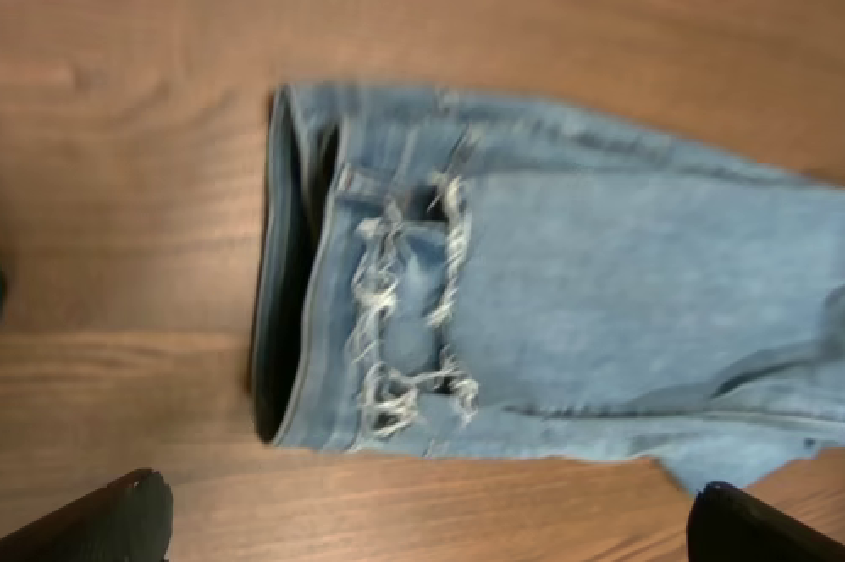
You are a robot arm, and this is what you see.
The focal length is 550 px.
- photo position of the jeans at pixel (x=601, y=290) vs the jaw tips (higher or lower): higher
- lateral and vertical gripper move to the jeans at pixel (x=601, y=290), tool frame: right 4 in / down 3 in
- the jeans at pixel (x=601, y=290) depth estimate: 15 in
